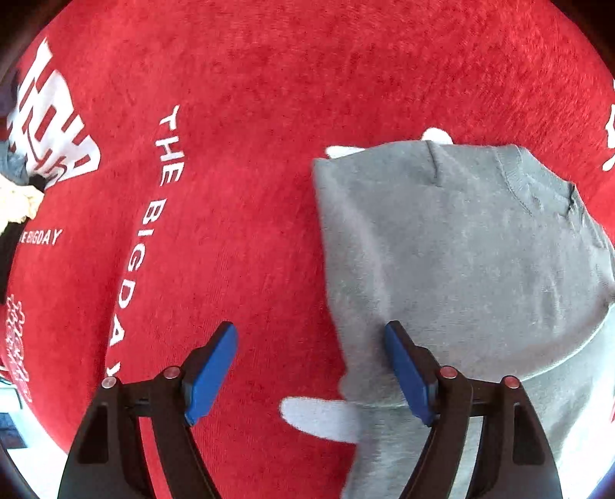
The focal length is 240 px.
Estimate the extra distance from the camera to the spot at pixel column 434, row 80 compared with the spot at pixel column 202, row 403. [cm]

4.7 cm.

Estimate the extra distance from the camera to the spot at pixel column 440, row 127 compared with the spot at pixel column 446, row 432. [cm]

11.1 cm.

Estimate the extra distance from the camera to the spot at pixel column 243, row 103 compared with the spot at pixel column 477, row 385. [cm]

10.6 cm.

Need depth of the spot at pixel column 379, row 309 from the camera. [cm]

13.7 cm.

